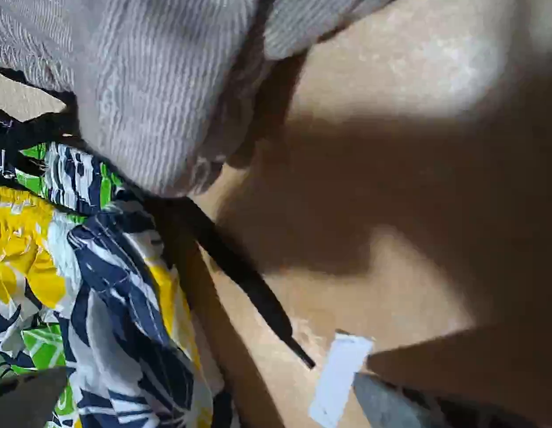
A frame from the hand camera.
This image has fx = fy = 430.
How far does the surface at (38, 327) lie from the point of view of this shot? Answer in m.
0.226 m

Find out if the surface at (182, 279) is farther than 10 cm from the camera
yes

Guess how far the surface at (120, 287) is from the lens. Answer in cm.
14.1 cm

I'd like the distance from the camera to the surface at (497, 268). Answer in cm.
9.8 cm

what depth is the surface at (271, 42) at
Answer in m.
0.089 m

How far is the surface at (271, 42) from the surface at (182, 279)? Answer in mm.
103 mm

